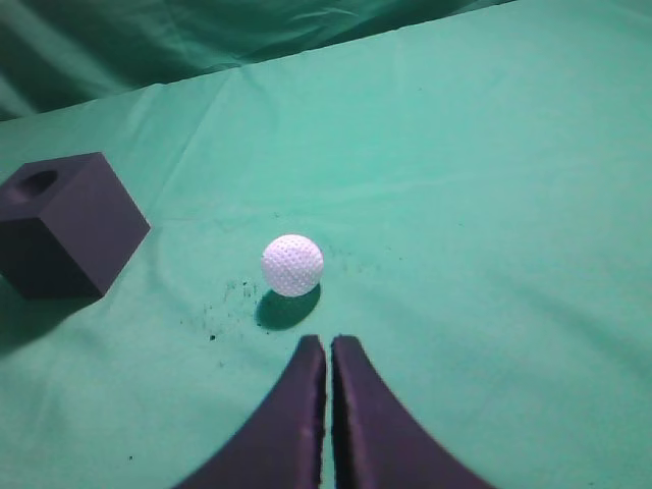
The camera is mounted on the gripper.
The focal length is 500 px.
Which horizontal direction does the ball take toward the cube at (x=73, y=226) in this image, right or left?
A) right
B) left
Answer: B) left
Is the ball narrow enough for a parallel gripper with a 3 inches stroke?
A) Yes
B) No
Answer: A) Yes
